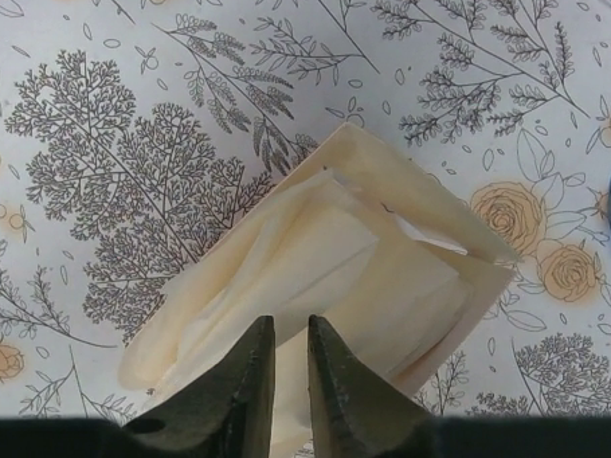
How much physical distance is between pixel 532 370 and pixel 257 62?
19.7cm

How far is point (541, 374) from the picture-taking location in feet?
0.837

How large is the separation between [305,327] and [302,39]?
0.490ft

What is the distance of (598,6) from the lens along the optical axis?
0.252 metres

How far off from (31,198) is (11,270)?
0.117ft

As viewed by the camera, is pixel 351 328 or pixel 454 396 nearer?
pixel 351 328

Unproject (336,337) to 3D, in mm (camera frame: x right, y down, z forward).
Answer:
(7, 25, 121)

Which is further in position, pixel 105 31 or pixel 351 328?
pixel 105 31

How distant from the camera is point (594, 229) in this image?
255mm

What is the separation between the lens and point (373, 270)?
14.6cm

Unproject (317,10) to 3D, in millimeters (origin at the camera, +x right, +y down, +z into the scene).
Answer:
(5, -100, 247)

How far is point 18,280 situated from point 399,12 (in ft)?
0.713

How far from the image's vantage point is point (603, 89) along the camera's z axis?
0.830 feet

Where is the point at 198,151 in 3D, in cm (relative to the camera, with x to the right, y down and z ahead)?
(-5.0, -3.6, 24.6)

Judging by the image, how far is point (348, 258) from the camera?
0.484 feet

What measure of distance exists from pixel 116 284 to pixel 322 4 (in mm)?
161

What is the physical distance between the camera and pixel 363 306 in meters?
0.146

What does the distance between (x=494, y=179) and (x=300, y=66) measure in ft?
0.346

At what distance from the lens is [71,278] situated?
24.4cm

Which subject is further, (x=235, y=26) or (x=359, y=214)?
(x=235, y=26)

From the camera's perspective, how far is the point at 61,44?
242 millimetres
